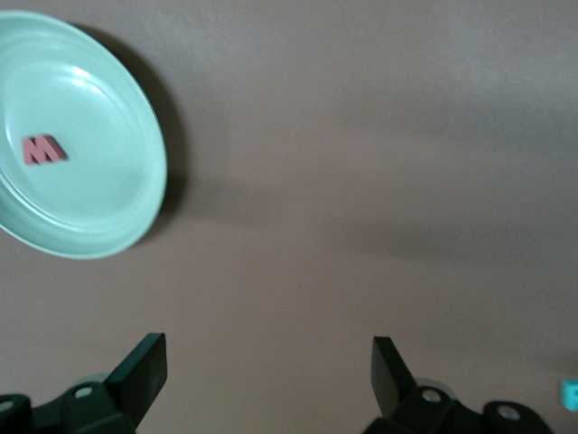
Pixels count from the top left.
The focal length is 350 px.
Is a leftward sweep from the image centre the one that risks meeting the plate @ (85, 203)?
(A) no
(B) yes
B
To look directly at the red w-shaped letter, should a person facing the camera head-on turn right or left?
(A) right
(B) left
A
